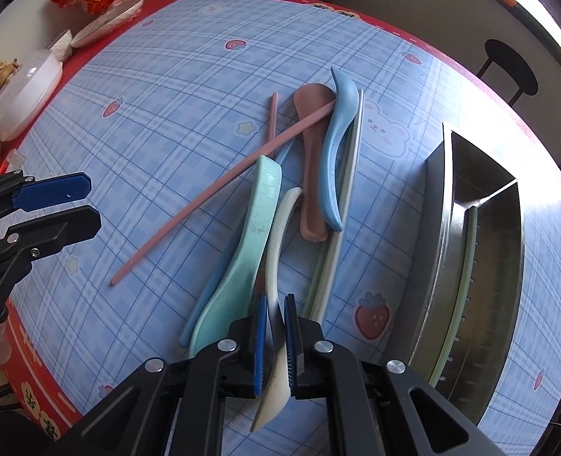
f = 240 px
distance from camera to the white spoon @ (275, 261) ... 0.128 m
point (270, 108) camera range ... 0.183 m
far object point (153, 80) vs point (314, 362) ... Point (153, 80)
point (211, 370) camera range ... 0.063 m
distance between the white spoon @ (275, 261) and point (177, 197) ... 0.089 m
